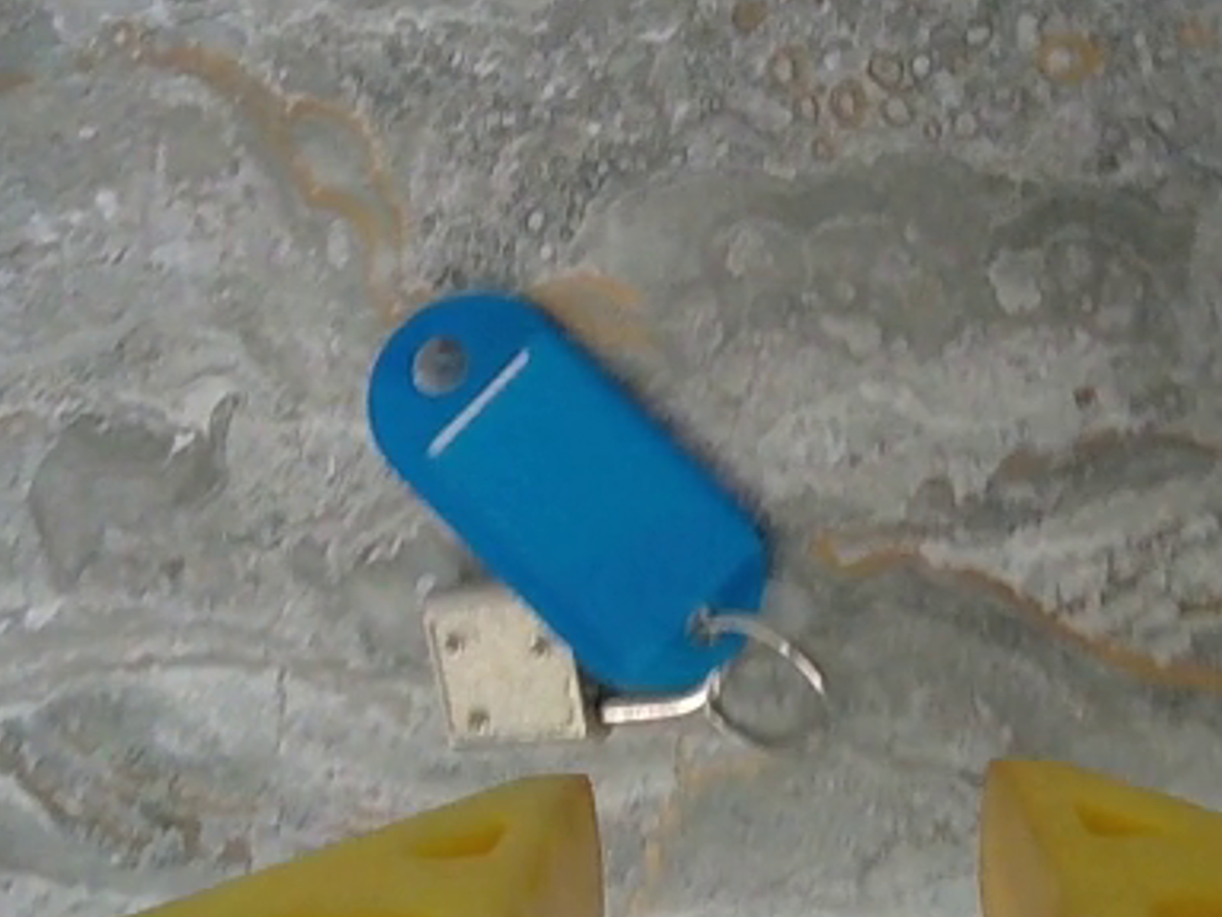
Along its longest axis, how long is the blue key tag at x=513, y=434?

4.9cm

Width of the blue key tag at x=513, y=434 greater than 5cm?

no

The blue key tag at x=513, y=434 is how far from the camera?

12.8cm

